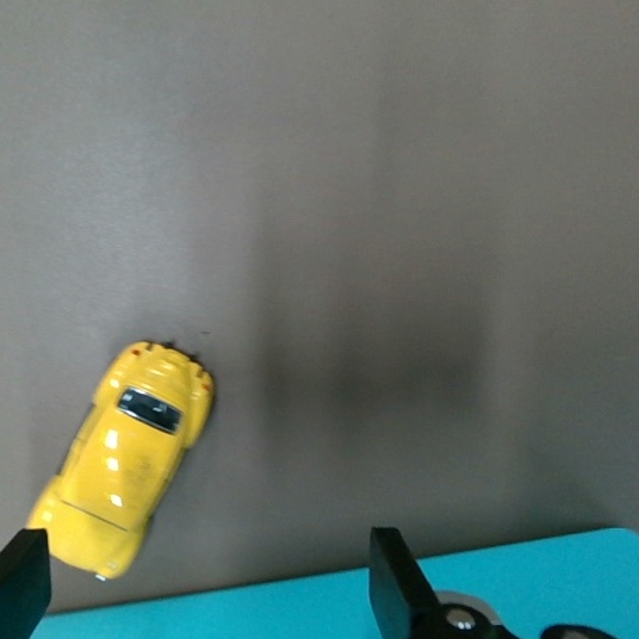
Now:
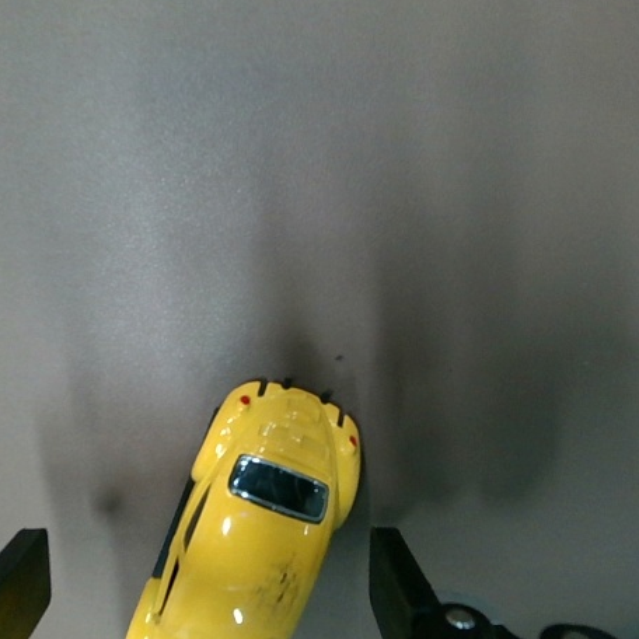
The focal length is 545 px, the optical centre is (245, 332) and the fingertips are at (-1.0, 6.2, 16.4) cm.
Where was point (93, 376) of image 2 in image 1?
[31, 327]
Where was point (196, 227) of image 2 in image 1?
[117, 232]
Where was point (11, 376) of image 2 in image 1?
out of view
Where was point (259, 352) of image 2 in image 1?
[151, 322]
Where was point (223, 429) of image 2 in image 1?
[117, 370]
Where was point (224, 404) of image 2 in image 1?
[120, 354]
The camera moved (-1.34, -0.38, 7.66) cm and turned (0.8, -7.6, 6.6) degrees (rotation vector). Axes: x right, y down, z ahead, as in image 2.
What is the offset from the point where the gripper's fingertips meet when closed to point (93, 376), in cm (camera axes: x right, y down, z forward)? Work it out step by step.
Same point in image 1: (31, 327)
Lens distortion: small
Corrected for the turn = (31, 327) rotated by (-0.8, 7.6, -6.6) degrees = (112, 354)
Disparity in y = 354 - 376 = -22 px
Pixels from centre = 354 - 332 = 22 px
Depth = (focal length * move down - pixels from centre * move ahead) / disparity = (545 * (-0.38) - 22 * 7.66) / (-22) = (-207.1 - 168.52) / (-22) = -375.62 / (-22) = 17.1 cm
Right of the camera = (x - centre x) * depth / focal length = (93 - 245) * 17.1 / 545 = -4.8 cm
Down from the camera = (y - centre y) * depth / focal length = (376 - 332) * 17.1 / 545 = 1.4 cm
Offset = (right, down, depth) - fingertips = (-4.8, 1.4, 17.1) - (-1.0, 6.2, 16.4) = (-3.8, -4.8, 0.7) cm
Is that point where the fingertips would close? no
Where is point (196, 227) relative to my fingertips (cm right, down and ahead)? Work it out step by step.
Same point in image 1: (117, 232)
Lens distortion: small
Corrected for the turn = (117, 232) rotated by (-0.8, 7.6, -6.6) degrees = (182, 253)
Disparity in y = 253 - 227 = 26 px
Pixels from centre = 253 - 332 = -79 px
Depth = (focal length * move down - pixels from centre * move ahead) / disparity = (545 * (-0.38) - (-79) * 7.66) / 26 = (-207.1 - (-605.14)) / 26 = 398.04 / 26 = 15.3 cm
Right of the camera = (x - centre x) * depth / focal length = (196 - 245) * 15.3 / 545 = -1.4 cm
Down from the camera = (y - centre y) * depth / focal length = (227 - 332) * 15.3 / 545 = -2.9 cm
Offset = (right, down, depth) - fingertips = (-1.4, -2.9, 15.3) - (-1.0, 6.2, 16.4) = (-0.4, -9.1, -1.1) cm
Is that point where the fingertips would close? no
